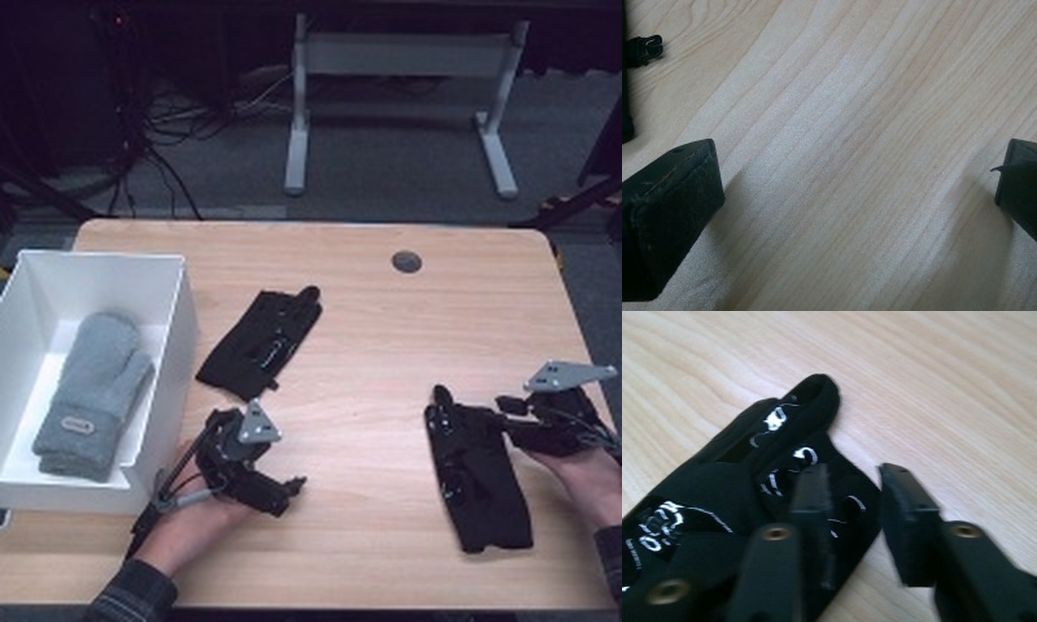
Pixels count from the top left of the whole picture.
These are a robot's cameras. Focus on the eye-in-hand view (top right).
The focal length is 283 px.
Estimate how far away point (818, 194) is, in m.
0.096
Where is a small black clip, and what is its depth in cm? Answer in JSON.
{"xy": [644, 49], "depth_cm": 11.5}
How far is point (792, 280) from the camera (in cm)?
8.5
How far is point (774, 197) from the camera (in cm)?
9.5
